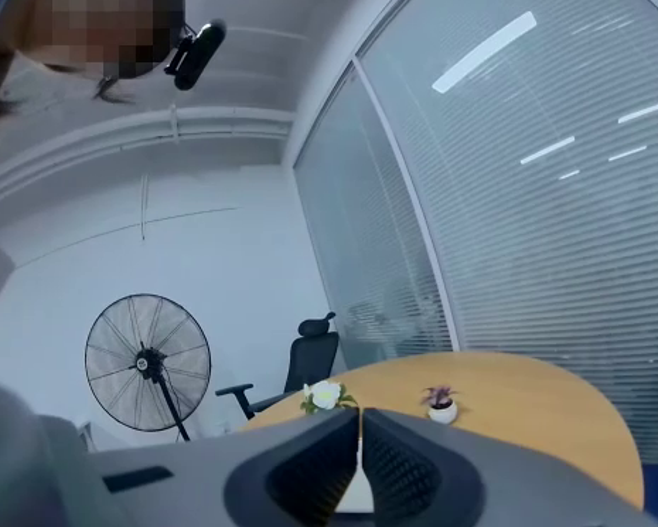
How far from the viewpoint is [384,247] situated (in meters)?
1.077

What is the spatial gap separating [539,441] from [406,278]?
2.717 feet

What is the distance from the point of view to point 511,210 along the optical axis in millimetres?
519

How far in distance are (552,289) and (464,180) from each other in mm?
465

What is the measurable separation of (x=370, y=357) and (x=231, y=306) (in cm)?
113.9

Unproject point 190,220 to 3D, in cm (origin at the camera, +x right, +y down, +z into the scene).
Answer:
(-118.8, -39.8, 174.2)

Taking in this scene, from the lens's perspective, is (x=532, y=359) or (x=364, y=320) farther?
(x=364, y=320)

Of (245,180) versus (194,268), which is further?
(245,180)

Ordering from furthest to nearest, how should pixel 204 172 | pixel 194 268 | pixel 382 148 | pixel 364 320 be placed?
pixel 204 172, pixel 194 268, pixel 364 320, pixel 382 148

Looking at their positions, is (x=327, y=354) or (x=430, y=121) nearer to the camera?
(x=430, y=121)

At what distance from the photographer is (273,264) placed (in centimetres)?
184.2

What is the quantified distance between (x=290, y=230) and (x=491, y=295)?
5.607 ft

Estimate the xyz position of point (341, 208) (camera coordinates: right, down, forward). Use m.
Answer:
(0.077, -0.351, 1.378)

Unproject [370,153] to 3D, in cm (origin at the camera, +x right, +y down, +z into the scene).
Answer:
(19.7, -58.1, 107.4)

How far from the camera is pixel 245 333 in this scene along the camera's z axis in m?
1.596

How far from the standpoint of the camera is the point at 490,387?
0.388 metres

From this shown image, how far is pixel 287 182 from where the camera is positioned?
211.7 centimetres

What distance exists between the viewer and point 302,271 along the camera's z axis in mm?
1889

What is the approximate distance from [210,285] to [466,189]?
5.823ft

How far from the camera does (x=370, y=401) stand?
544 mm

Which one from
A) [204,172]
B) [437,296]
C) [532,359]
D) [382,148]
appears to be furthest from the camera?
[204,172]

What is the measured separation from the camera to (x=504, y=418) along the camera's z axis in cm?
26.2

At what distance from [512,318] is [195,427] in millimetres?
2118
